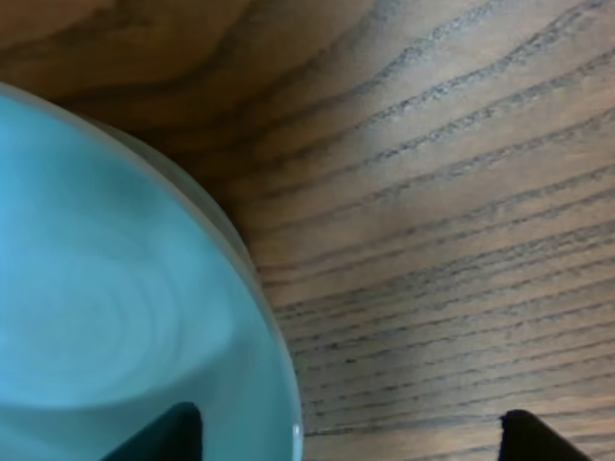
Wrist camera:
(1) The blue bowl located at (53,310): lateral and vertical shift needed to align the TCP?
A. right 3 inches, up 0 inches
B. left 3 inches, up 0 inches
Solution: B
